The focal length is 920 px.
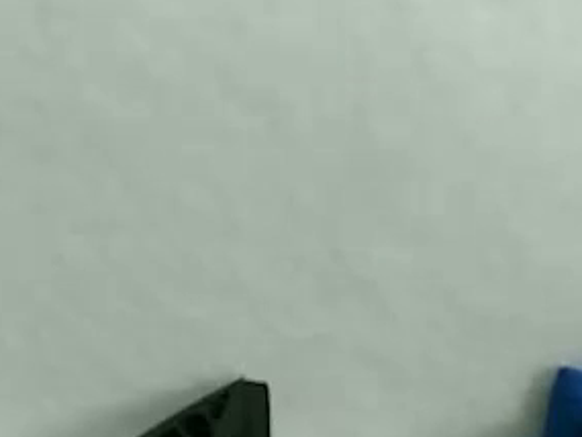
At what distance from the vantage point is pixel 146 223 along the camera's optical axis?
0.13 meters

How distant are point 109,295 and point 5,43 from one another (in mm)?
37

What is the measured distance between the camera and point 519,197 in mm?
129

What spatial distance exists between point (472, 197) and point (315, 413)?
39 mm

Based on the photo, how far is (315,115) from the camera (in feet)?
0.42

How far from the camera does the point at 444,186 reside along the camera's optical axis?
0.422ft

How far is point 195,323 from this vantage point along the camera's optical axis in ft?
0.43

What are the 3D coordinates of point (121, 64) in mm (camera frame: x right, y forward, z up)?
(-23, 127, 21)

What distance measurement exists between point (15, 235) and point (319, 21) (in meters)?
0.05

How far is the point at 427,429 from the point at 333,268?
0.03 meters

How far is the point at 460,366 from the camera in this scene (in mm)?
133

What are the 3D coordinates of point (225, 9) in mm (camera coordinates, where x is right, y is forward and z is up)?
(-9, 126, 28)

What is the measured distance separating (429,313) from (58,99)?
60mm

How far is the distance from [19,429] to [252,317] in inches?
1.52

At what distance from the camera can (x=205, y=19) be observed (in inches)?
4.95

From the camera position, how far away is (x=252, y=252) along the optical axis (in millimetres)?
131

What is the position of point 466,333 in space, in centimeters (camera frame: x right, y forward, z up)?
(2.5, 13.2, -1.7)

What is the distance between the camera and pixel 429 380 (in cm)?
13.3
